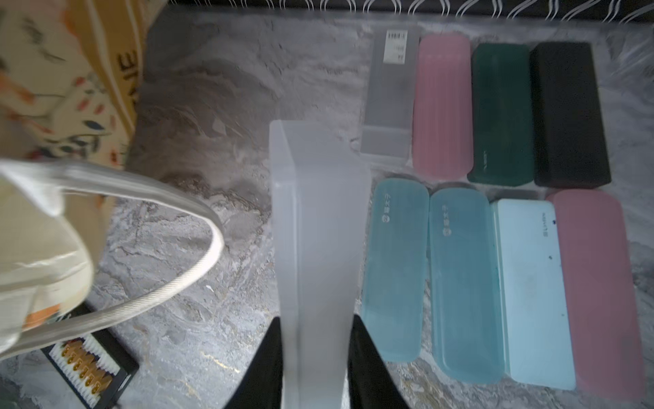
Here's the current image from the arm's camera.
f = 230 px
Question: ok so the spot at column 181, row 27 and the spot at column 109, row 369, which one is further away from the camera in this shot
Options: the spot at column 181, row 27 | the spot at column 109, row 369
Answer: the spot at column 181, row 27

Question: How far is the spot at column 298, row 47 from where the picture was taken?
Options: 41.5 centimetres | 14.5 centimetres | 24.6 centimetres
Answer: 41.5 centimetres

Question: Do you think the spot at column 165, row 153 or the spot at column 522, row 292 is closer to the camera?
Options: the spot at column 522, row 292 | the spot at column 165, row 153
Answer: the spot at column 522, row 292

